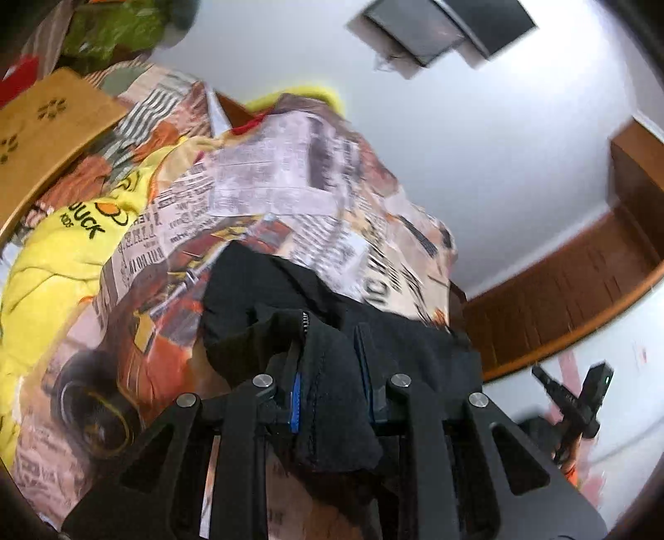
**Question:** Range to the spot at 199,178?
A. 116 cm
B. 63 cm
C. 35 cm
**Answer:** C

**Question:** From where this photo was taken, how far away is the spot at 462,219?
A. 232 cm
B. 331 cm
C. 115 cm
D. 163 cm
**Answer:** D

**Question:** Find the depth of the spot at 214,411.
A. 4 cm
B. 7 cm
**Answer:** B

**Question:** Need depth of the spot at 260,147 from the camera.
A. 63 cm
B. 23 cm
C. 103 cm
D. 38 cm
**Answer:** D

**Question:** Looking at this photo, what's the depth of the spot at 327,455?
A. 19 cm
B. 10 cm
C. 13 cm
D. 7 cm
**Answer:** D

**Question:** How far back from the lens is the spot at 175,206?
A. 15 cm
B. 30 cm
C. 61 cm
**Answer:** B

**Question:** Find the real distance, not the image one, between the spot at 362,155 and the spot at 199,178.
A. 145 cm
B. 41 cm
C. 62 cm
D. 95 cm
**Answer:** B

